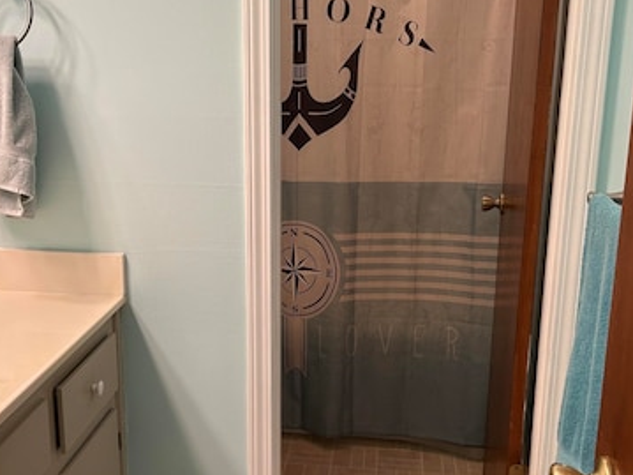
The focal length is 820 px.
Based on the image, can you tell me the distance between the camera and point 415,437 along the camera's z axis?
2915 mm

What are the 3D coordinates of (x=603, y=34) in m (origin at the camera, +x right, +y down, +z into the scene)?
(0.56, -0.40, 1.65)

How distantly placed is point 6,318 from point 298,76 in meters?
1.29

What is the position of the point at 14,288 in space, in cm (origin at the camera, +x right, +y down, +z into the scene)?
(-72, 12, 191)

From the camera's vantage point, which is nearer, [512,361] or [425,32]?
[512,361]

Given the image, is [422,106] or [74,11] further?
[422,106]

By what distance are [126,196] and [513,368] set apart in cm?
103

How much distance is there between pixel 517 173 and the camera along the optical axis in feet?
6.98

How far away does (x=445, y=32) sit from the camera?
2558 millimetres

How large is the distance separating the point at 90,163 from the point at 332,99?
101cm

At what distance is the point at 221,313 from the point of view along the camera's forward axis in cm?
188

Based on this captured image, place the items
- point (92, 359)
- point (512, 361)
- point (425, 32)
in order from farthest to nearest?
point (425, 32) → point (512, 361) → point (92, 359)

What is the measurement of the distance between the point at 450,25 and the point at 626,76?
41.1 inches

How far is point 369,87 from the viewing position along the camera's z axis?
2621mm

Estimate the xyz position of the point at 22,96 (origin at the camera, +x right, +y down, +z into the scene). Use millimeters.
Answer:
(-626, -299, 1726)

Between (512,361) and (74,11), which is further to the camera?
(512,361)

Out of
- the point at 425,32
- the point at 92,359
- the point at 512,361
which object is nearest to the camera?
the point at 92,359

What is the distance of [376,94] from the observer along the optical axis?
103 inches

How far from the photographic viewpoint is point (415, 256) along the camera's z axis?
2.76 meters

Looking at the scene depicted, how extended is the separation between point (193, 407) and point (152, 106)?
71cm

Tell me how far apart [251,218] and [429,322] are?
3.88ft

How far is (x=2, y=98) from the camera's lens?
170cm

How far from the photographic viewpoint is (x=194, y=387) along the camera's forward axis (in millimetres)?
1930
